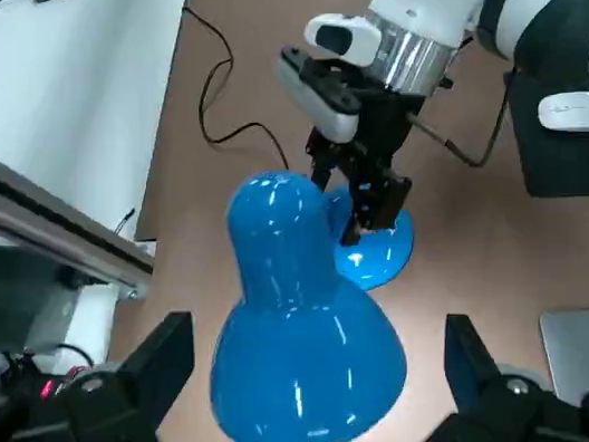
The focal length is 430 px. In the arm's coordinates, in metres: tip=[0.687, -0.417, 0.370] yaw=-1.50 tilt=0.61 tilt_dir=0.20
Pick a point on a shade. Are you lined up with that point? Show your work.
Shade: at (310, 354)
Spot straight below the gripper: (342, 344)
Offset right in the picture ≈ -0.015 m
Offset up in the picture ≈ -0.005 m
Picture right, in the arm's axes = (cos(yaw), sin(yaw)) = (cos(-1.50), sin(-1.50)) = (0.071, -0.997)
Picture up, in the arm's axes = (-sin(yaw), cos(yaw)) = (0.997, 0.071)
Move = offset right × picture right + offset up × picture up = -0.015 × (0.071, -0.997) + (-0.005) × (0.997, 0.071) = (-0.006, 0.015) m
New position = tip + move = (0.687, -0.417) + (-0.006, 0.015) = (0.681, -0.402) m
Distance to move = √((-0.006)² + 0.015²) = 0.016 m
Lined up (within 0.02 m)? 0.016 < 0.02, so yes
